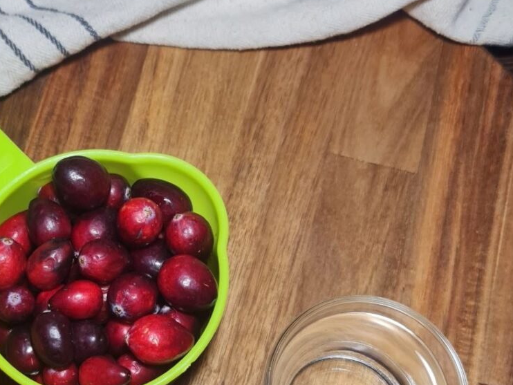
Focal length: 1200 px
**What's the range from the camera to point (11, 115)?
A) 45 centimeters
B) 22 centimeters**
A

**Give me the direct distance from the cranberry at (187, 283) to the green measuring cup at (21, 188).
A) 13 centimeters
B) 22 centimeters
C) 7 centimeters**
C

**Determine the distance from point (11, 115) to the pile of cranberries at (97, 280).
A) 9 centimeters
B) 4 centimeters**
A

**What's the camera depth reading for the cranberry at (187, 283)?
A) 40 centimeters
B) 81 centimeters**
A

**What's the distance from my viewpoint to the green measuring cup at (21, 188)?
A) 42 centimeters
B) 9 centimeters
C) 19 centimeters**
A

